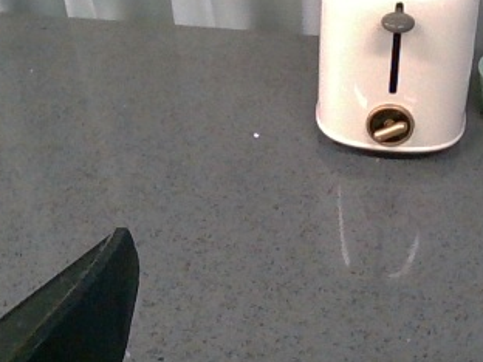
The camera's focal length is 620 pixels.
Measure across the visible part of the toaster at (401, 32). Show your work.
Physical span ≈ 12.2 cm
Endpoints: (321, 28), (474, 37)
Span in the image = √((474 − 321)² + (37 − 28)²) = 153 px
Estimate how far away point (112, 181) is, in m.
0.517
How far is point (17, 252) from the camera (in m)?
0.444
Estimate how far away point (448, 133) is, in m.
0.528
